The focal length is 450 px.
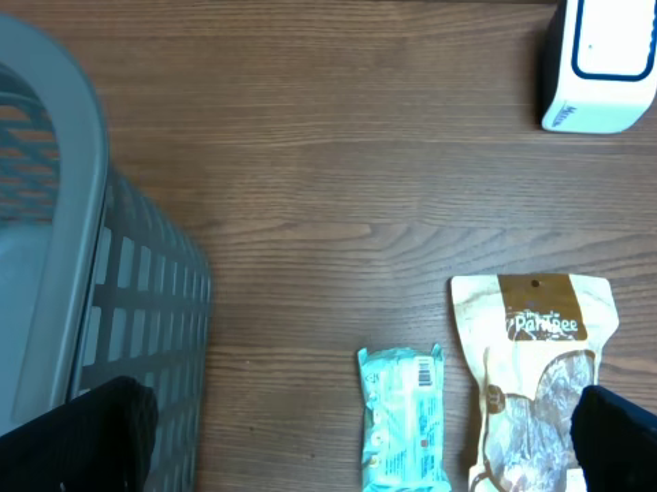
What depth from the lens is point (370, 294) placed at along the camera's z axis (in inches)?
16.75

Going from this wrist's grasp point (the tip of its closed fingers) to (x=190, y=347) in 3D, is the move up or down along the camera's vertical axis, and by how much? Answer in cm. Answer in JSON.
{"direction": "down", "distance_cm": 4.6}

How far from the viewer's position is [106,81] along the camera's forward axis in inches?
19.39

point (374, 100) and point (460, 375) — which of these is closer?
point (460, 375)

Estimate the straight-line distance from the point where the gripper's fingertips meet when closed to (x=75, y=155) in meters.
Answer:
0.136

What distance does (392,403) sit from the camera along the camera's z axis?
38.3 centimetres

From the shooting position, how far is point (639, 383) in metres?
0.388

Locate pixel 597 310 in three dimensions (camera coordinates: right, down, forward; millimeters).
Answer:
(245, 59, 386)

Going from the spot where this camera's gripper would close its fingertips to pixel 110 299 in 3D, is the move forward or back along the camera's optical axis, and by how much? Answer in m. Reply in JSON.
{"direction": "forward", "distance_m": 0.115}

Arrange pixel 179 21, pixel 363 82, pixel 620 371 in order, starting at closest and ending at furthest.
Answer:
pixel 620 371 < pixel 363 82 < pixel 179 21

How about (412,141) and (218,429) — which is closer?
(218,429)

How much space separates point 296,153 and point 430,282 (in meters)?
0.187

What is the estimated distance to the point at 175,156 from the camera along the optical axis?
46.9cm

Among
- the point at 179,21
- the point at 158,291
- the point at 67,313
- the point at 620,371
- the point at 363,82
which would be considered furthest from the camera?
the point at 179,21

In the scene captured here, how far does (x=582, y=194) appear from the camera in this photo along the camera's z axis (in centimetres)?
42.5

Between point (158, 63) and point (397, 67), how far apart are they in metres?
0.257

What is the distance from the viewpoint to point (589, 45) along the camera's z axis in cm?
37.5

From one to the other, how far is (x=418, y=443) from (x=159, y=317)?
9.35 inches

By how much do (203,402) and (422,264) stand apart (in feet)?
0.798

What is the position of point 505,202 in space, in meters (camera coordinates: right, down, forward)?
(0.176, -0.043, 0.430)

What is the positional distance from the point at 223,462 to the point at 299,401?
0.285 feet

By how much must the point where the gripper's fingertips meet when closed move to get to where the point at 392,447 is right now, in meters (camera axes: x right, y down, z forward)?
(0.048, 0.138, 0.278)

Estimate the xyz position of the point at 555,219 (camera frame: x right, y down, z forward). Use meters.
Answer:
(0.224, -0.026, 0.423)

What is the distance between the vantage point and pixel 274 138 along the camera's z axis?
0.463 meters

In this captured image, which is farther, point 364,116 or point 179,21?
point 179,21

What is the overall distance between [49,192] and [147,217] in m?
0.153

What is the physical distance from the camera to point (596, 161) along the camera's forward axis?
0.430 m
